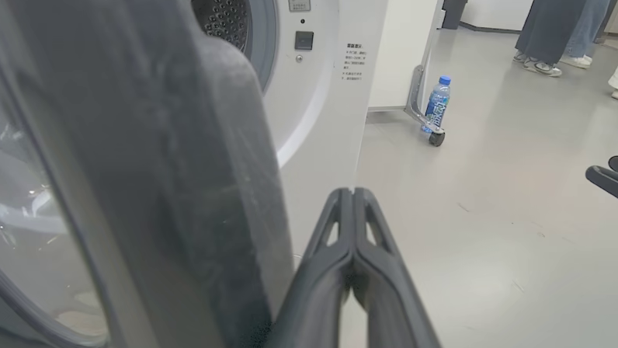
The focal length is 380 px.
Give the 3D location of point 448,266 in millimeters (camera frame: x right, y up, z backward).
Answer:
(297, -196, -800)

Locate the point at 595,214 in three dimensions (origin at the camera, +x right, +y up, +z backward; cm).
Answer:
(78.2, -11.4, -97.1)

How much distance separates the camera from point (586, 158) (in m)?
1.244

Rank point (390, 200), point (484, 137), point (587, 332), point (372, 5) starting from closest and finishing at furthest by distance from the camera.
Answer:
1. point (372, 5)
2. point (587, 332)
3. point (390, 200)
4. point (484, 137)

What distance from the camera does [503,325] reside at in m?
0.683

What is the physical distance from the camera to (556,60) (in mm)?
2261

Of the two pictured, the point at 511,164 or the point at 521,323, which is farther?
the point at 511,164

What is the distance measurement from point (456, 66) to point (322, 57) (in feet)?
6.252

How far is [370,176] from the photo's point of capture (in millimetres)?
1070

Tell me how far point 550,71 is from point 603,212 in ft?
5.192

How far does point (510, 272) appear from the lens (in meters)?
0.791

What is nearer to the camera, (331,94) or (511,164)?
(331,94)

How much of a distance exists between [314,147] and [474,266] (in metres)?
0.526

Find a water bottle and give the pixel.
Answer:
(438, 103)

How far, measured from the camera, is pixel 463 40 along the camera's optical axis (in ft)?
8.923

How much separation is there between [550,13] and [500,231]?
1979mm

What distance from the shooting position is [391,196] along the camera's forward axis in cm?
99.8

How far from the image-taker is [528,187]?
1066mm
